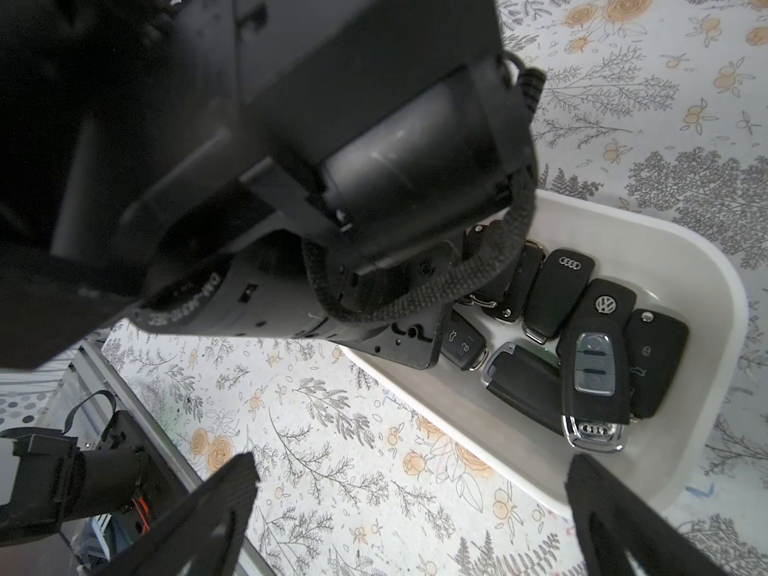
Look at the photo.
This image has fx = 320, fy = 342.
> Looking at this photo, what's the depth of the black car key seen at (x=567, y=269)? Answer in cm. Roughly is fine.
24 cm
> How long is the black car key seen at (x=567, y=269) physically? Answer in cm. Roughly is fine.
7 cm
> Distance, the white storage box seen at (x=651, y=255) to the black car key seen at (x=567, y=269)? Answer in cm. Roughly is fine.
5 cm
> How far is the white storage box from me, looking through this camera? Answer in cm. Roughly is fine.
21 cm
